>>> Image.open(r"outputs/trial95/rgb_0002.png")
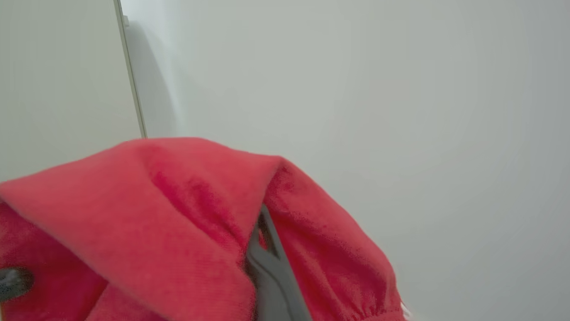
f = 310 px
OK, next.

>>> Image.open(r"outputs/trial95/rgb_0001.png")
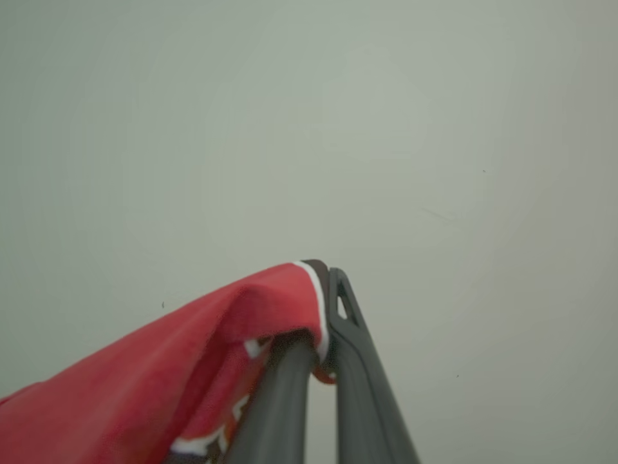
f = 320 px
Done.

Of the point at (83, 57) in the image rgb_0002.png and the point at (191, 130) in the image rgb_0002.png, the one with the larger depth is the point at (191, 130) in the image rgb_0002.png.
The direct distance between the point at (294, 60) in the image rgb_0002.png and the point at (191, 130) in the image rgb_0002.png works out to 473 mm.
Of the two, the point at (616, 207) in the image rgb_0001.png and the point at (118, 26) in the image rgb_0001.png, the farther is the point at (616, 207) in the image rgb_0001.png.
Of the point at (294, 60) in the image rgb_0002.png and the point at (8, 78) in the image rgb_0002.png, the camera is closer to the point at (8, 78) in the image rgb_0002.png.
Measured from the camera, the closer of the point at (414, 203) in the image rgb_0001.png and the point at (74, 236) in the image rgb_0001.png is the point at (74, 236) in the image rgb_0001.png.
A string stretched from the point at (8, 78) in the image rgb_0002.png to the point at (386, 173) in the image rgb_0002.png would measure 703 mm.
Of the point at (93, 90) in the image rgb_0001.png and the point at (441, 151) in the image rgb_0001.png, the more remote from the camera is the point at (441, 151) in the image rgb_0001.png.
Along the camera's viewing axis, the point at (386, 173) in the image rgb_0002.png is 630 mm out.
